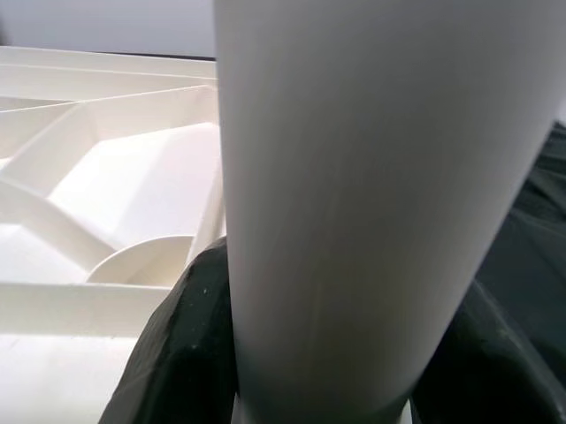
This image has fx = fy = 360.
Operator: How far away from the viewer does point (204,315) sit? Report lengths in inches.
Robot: roughly 2.3 inches
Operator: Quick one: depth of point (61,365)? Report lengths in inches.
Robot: roughly 5.2 inches
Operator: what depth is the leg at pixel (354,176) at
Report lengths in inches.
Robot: roughly 1.9 inches
